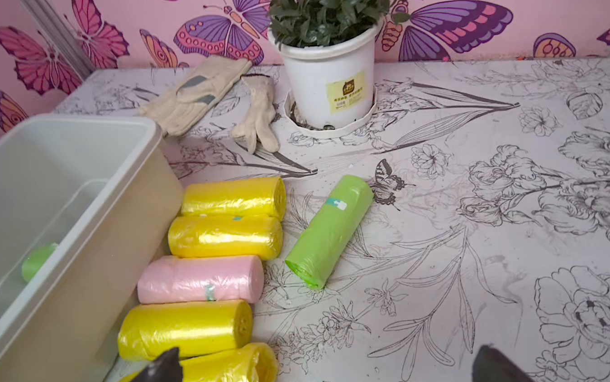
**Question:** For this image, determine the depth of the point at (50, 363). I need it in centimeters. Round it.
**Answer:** The depth is 27 centimeters.

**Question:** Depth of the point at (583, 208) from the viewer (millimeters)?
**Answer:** The depth is 340 millimeters.

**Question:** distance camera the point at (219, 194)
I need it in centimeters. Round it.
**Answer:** Approximately 41 centimeters.

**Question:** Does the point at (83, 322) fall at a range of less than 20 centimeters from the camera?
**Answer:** no

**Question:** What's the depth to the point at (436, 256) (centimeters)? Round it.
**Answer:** Roughly 35 centimeters.

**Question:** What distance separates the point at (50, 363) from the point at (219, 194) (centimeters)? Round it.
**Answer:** Around 22 centimeters, point to point.

